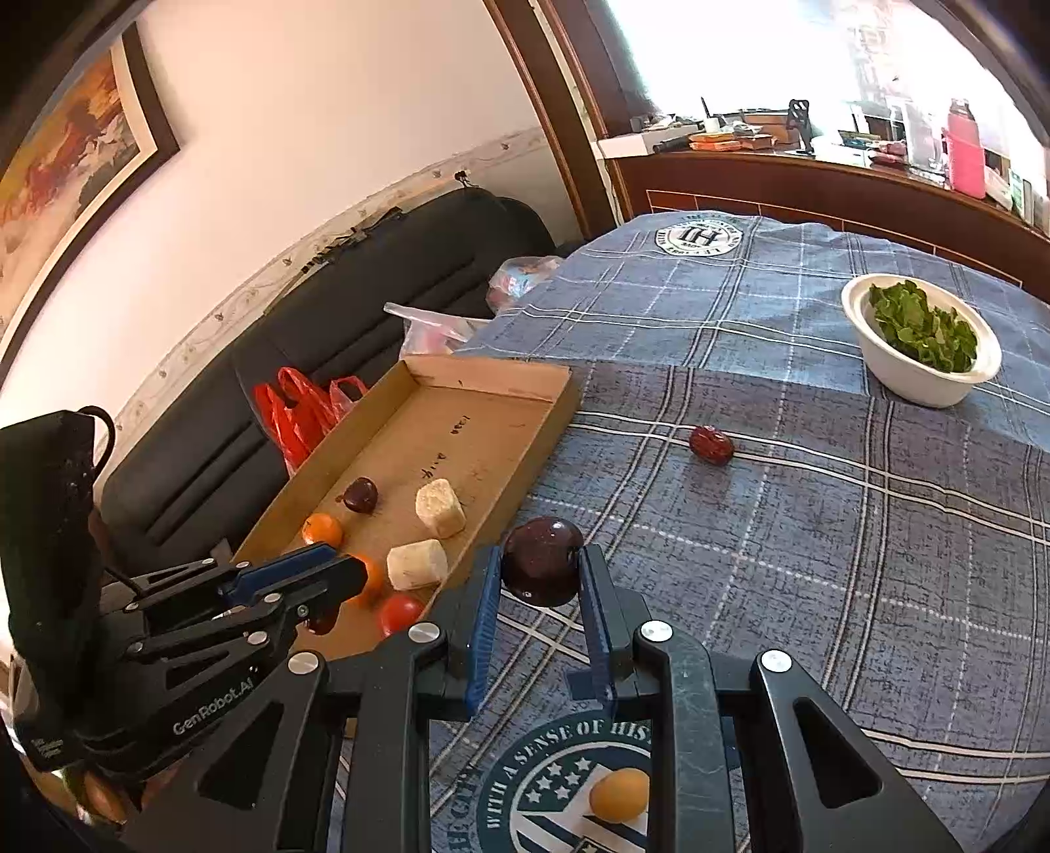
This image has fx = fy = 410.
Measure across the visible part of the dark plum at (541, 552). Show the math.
Real span ~ 2.9 cm
Opposite edges: (537, 606), (545, 516)
Span in the image = sqrt((545 - 537)**2 + (606 - 516)**2) = 90 px
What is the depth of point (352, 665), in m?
0.071
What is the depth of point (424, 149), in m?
1.093
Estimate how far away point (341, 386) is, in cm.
84.2
